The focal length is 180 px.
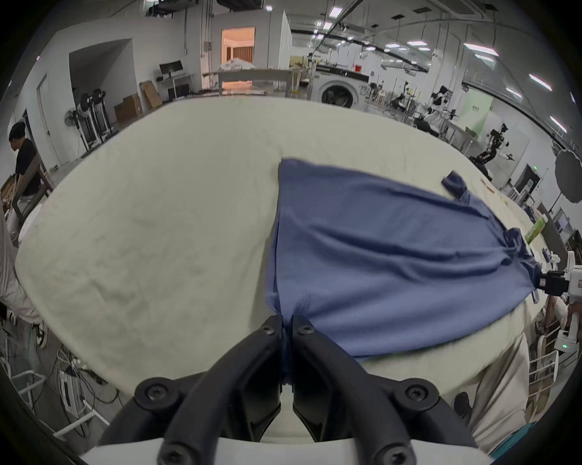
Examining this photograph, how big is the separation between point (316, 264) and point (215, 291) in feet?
0.35

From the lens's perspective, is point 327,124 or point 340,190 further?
point 327,124

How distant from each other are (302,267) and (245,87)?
652.4cm

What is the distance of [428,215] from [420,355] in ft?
0.80

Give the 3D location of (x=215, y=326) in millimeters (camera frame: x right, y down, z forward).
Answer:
(-69, 86, 144)

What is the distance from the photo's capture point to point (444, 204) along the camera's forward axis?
306 millimetres

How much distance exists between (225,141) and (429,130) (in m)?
5.26

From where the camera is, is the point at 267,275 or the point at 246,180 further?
the point at 246,180

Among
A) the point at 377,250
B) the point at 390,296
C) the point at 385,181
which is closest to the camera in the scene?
the point at 390,296

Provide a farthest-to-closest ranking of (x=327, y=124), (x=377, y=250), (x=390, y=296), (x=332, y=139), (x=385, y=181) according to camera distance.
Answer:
1. (x=327, y=124)
2. (x=332, y=139)
3. (x=385, y=181)
4. (x=377, y=250)
5. (x=390, y=296)

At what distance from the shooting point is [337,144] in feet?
1.37

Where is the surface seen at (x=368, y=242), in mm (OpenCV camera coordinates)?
(94, 12, 208)

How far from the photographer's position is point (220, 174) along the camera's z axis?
283 millimetres

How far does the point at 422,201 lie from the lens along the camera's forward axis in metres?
0.30

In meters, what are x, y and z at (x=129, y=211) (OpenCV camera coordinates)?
(-0.252, -0.036, 0.211)

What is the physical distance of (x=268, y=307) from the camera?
0.16 meters

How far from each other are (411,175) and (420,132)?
82.9 cm

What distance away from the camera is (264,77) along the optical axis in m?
1.41

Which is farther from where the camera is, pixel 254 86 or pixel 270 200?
pixel 254 86

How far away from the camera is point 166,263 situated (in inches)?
6.78

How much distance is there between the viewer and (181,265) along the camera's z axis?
17.5 centimetres

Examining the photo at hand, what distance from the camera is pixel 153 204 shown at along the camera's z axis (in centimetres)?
22.4

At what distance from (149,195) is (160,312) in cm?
19.8
